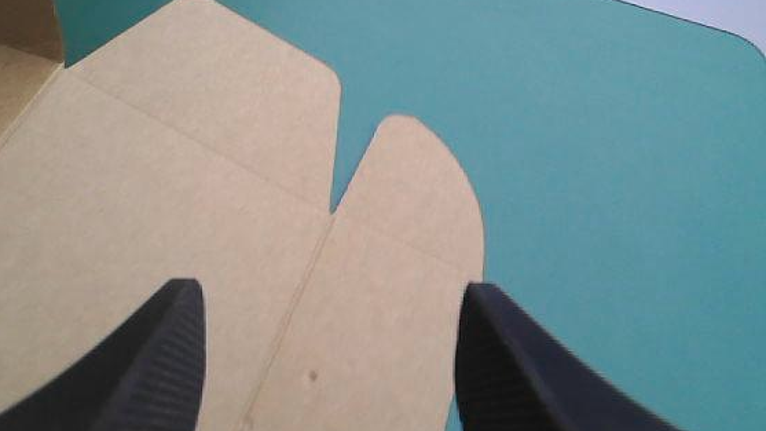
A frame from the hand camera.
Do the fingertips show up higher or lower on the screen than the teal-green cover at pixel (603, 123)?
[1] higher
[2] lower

2

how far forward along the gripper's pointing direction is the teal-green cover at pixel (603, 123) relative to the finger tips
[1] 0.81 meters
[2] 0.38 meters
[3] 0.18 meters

2

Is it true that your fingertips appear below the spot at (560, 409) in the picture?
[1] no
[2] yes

1

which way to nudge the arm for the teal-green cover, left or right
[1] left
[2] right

2

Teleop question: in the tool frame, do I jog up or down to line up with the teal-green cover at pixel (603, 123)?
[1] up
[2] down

2

